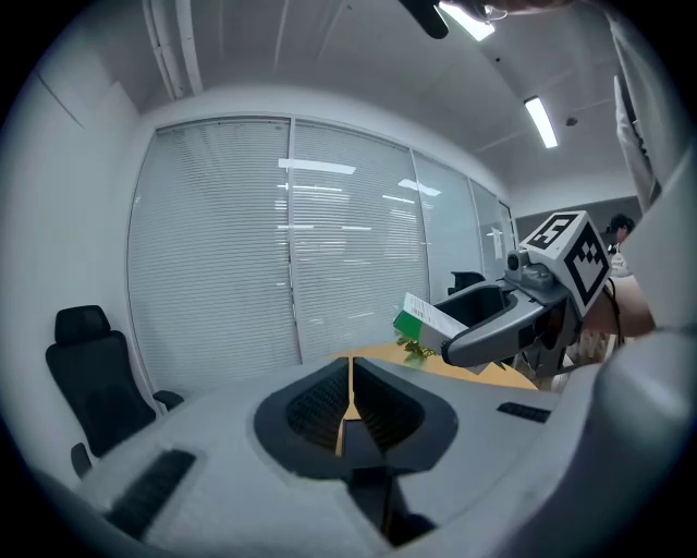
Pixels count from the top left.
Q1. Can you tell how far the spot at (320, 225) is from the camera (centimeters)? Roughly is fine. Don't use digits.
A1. One hundred centimetres

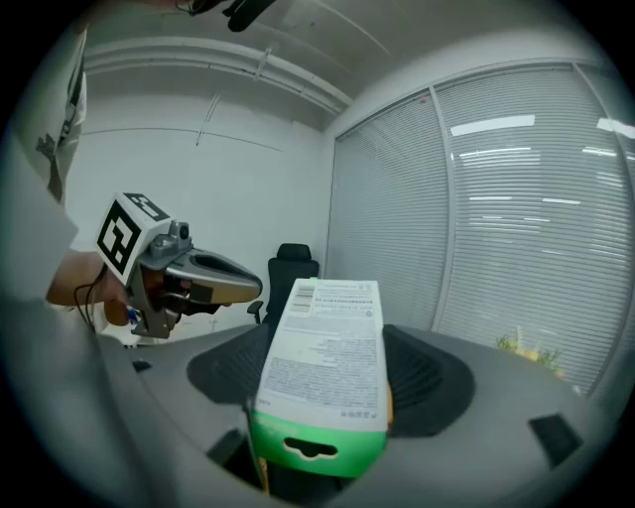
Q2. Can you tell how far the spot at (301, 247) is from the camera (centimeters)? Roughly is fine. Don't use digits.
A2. One hundred fifty-six centimetres

